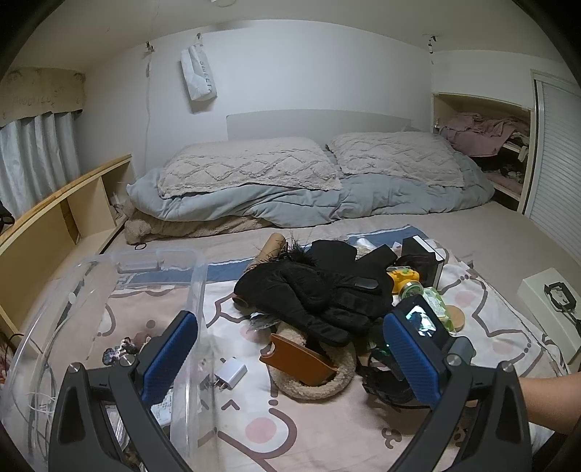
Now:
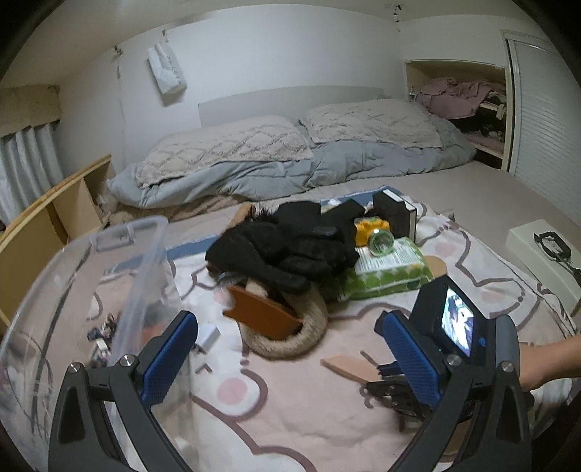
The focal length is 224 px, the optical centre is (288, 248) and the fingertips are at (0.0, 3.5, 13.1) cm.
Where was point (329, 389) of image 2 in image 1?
[354, 431]
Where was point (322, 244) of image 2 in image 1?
[364, 298]
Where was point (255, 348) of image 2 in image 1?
[287, 390]
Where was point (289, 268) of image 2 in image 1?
[332, 320]
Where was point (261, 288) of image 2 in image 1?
[300, 336]
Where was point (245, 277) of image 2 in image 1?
[281, 321]
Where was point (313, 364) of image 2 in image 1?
[341, 407]
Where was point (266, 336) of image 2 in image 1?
[300, 382]
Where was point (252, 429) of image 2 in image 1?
[279, 465]
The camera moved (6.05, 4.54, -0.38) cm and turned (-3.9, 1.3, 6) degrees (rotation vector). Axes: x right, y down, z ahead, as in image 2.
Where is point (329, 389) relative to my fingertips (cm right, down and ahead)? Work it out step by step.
In image 1: (354, 431)
Lens distortion: too large to triangulate
Estimated depth ≈ 25.0 cm
Right of the camera ≈ 5.5 cm
Down from the camera ≈ 18.7 cm
From the fingertips = (right, down, depth) - fingertips = (5.5, 18.7, 25.0) - (0.0, 3.5, 13.1) = (5.5, 15.2, 11.9) cm
Between the fingers? no
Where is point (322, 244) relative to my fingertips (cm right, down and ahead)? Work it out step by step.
In image 1: (364, 298)
Lens distortion: too large to triangulate
Estimated depth ≈ 31.9 cm
Right of the camera ≈ 5.0 cm
Down from the camera ≈ -0.6 cm
From the fingertips = (right, down, depth) - fingertips = (5.0, -0.6, 31.9) - (0.0, 3.5, 13.1) = (5.0, -4.1, 18.8) cm
Between the fingers? no
